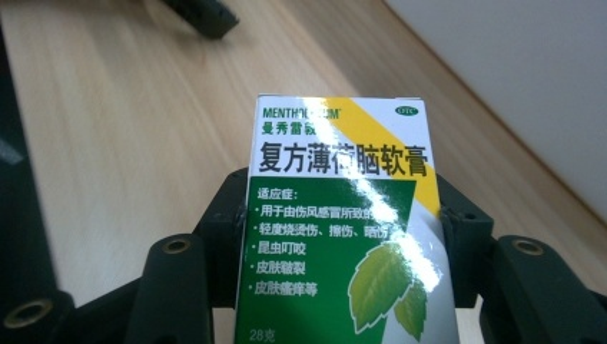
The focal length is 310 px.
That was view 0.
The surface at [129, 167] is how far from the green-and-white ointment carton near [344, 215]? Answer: 12.8 cm.
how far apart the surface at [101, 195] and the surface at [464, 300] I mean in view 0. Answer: 15.8 cm.
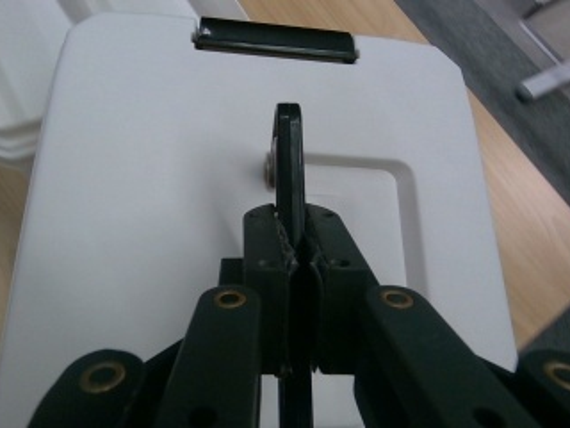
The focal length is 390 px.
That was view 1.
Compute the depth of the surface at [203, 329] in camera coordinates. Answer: 6.2 cm.
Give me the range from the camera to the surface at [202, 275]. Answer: 12.5 cm.
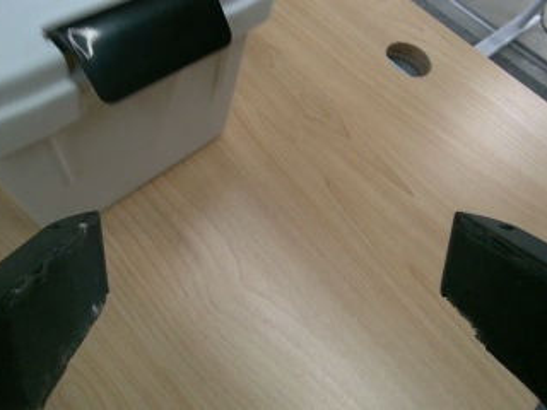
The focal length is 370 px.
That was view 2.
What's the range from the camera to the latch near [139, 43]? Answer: 14.7 cm.
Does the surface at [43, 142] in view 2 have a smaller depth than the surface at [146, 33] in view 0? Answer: Yep.
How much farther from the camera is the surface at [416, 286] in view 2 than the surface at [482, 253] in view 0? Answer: 21.3 cm.
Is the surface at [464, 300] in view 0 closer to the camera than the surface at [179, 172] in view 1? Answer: Yep.
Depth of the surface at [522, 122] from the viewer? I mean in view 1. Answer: 134.9 cm.
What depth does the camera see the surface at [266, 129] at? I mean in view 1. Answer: 15.8 cm.
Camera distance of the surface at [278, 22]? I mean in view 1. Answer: 43.9 cm.
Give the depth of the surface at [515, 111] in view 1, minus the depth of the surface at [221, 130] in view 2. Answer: 106.6 cm.
